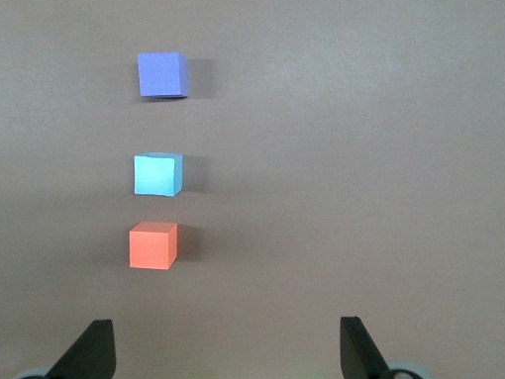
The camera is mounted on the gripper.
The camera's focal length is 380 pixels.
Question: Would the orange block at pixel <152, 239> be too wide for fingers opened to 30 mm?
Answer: yes

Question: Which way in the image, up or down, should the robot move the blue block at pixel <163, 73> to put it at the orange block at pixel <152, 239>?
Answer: down

